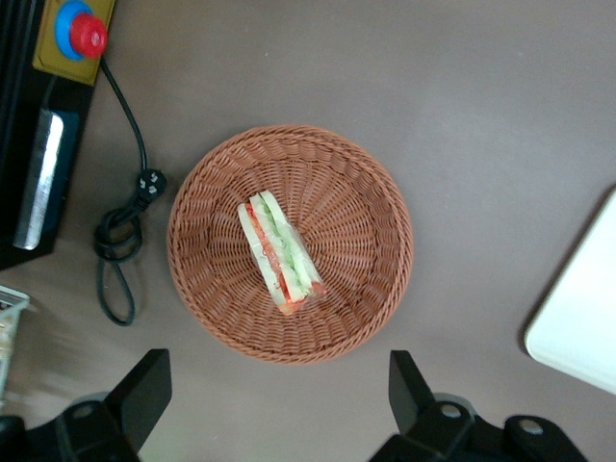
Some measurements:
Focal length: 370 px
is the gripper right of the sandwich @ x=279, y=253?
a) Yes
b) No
a
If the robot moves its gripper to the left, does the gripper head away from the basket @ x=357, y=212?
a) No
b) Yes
b
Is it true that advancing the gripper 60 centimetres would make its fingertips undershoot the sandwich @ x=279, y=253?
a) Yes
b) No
b
